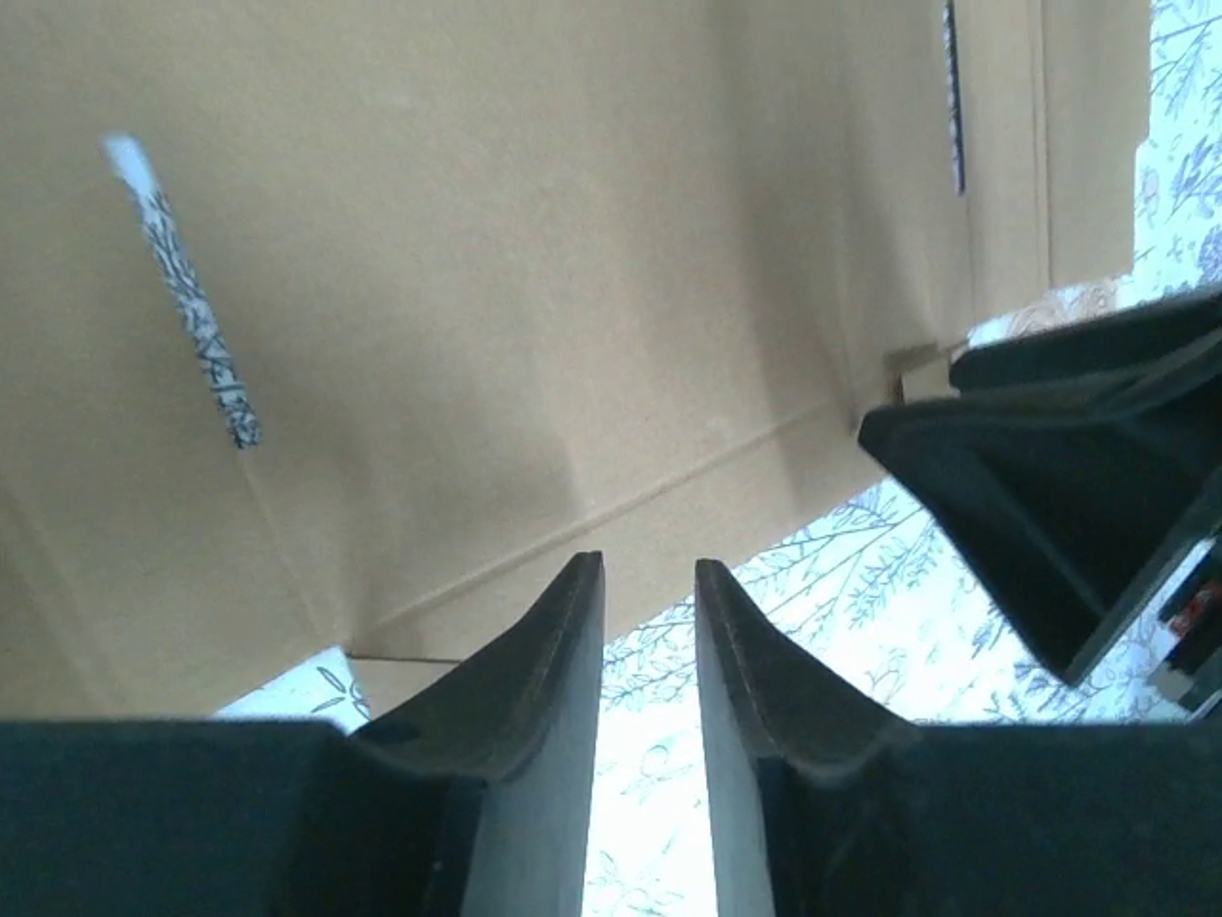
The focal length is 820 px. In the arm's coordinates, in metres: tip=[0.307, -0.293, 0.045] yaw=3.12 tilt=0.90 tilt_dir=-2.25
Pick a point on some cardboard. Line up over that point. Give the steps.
Cardboard: pixel (579, 234)
Spot straight below the gripper: (557, 528)
Offset right in the image ~ 0.006 m
Offset up in the image ~ 0.061 m
Image right, in the arm's axes = (cos(yaw), sin(yaw)) = (cos(3.12), sin(3.12)) = (-1.000, 0.022)
Image up, in the arm's axes = (-sin(yaw), cos(yaw)) = (-0.022, -1.000)
Move = offset right * image right + offset up * image up = 0.006 * (-1.000, 0.022) + 0.061 * (-0.022, -1.000) = (-0.007, -0.061) m
Goal = tip + move = (0.307, -0.293) + (-0.007, -0.061) = (0.300, -0.354) m
Distance to move = sqrt((-0.007)**2 + (-0.061)**2) = 0.061 m
Lined up already (within 0.02 m)? 0.061 >= 0.02, so no
